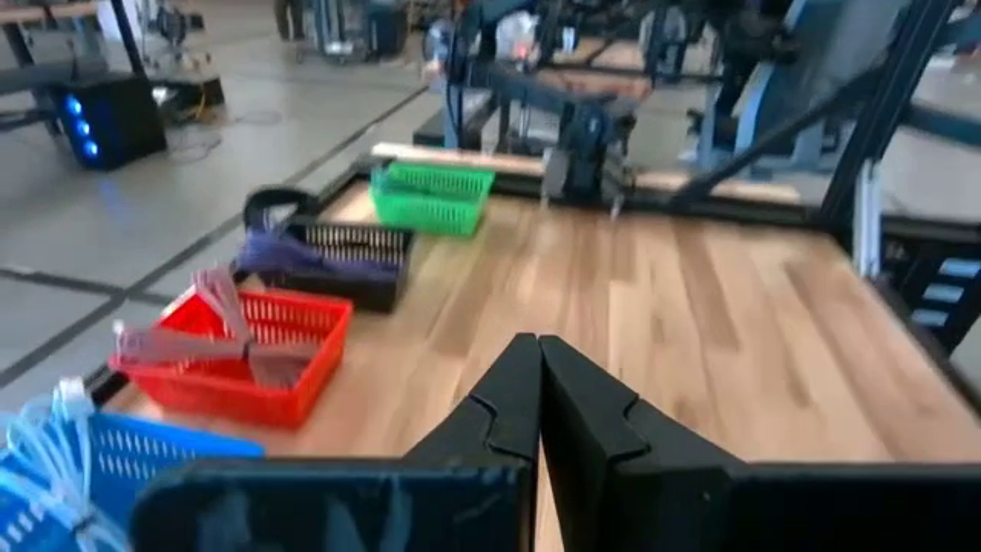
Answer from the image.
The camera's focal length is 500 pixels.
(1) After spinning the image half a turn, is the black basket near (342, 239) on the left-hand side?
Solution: No.
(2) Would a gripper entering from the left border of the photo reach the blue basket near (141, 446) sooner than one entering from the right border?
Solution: Yes.
